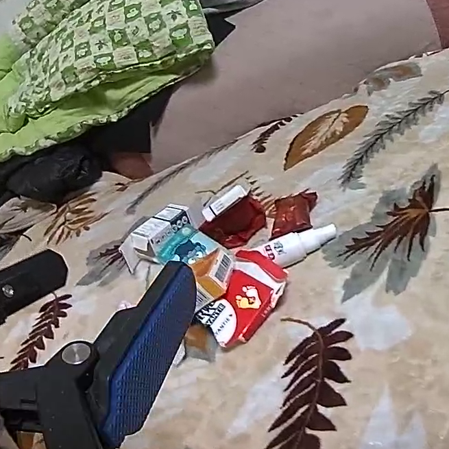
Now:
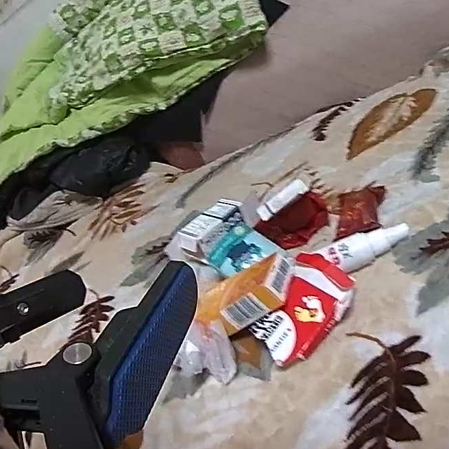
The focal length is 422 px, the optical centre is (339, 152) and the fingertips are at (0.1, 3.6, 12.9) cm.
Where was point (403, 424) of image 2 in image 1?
[331, 393]
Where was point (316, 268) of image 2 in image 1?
[254, 262]
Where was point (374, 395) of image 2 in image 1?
[305, 369]
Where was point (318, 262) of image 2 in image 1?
[256, 257]
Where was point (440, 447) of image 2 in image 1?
[363, 412]
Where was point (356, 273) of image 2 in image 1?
[290, 268]
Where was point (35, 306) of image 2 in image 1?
[19, 288]
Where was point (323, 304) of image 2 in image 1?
[259, 293]
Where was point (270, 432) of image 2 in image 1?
[215, 404]
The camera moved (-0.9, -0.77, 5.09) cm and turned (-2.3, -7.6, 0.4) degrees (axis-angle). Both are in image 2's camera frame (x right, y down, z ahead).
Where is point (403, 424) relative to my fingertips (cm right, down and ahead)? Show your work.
Same point in image 1: (331, 393)
Lens distortion: too large to triangulate
Depth by eye ≈ 21.9 cm
Right of the camera ≈ 3.9 cm
Down from the camera ≈ 16.8 cm
From the fingertips = (right, down, depth) − fingertips = (3.9, 16.8, 21.9) − (0.1, 3.6, 12.9) = (3.8, 13.2, 9.0) cm
Is that point where the fingertips would close? no
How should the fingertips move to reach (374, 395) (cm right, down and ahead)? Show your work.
Same point in image 1: (305, 369)
Lens distortion: too large to triangulate
Depth by eye ≈ 24.4 cm
Right of the camera ≈ 2.3 cm
Down from the camera ≈ 16.0 cm
From the fingertips = (right, down, depth) − fingertips = (2.3, 16.0, 24.4) − (0.1, 3.6, 12.9) = (2.2, 12.4, 11.5) cm
Is that point where the fingertips would close? no
